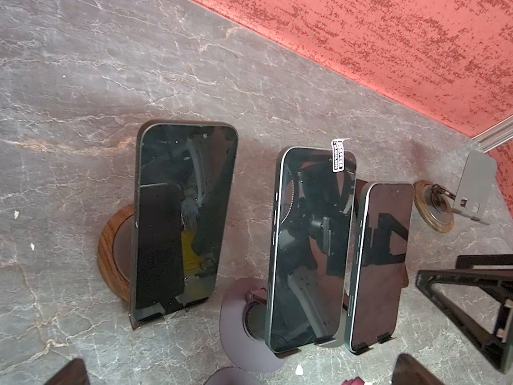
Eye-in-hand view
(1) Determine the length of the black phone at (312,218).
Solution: About 14.4 centimeters.
